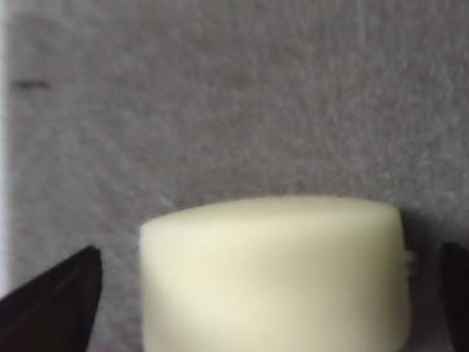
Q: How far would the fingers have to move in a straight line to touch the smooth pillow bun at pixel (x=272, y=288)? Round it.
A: Close to 0.01 metres.
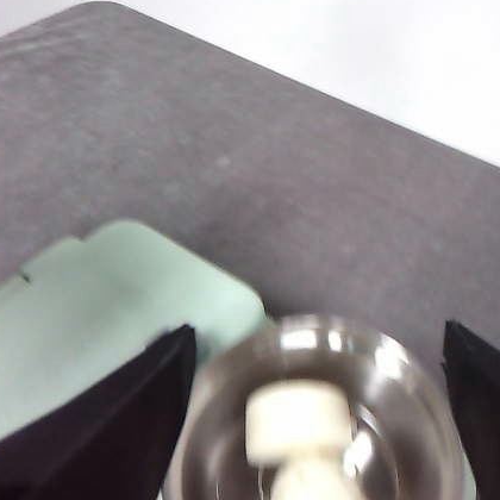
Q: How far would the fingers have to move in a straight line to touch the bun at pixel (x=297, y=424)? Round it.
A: Close to 0.20 metres.
